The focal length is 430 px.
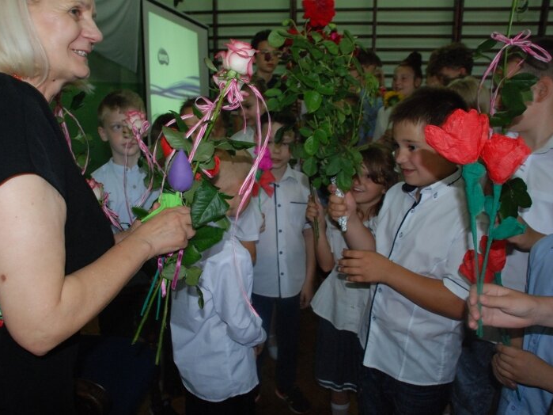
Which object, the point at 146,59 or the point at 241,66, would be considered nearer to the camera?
the point at 241,66

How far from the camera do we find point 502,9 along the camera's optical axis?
22.1ft

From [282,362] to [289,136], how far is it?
1.18 m

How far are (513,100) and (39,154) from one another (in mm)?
964

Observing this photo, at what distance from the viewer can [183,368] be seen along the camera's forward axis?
58.0 inches

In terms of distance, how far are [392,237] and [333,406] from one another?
93 centimetres

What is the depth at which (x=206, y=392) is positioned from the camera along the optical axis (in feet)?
4.76

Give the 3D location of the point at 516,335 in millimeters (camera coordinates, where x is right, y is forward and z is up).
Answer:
(716, 1303, -382)

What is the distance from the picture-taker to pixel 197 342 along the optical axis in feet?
4.73

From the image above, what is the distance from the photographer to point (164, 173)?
40.3 inches

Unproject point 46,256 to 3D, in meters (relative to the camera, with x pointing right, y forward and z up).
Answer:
(-0.36, 0.67, -0.08)

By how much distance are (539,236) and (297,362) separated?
1.71 meters

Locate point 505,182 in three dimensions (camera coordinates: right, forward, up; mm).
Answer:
(481, 913, 52)

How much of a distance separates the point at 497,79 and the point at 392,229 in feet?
2.04

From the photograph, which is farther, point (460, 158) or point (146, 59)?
point (146, 59)

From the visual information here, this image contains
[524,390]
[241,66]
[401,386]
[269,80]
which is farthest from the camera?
[269,80]

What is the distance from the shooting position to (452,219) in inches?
53.2

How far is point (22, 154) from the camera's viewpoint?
68 centimetres

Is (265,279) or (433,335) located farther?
(265,279)

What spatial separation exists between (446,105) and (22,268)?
132cm

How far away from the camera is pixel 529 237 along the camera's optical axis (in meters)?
1.45

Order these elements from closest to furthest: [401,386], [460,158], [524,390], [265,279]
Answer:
[460,158]
[524,390]
[401,386]
[265,279]

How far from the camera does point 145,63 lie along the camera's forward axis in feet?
15.9
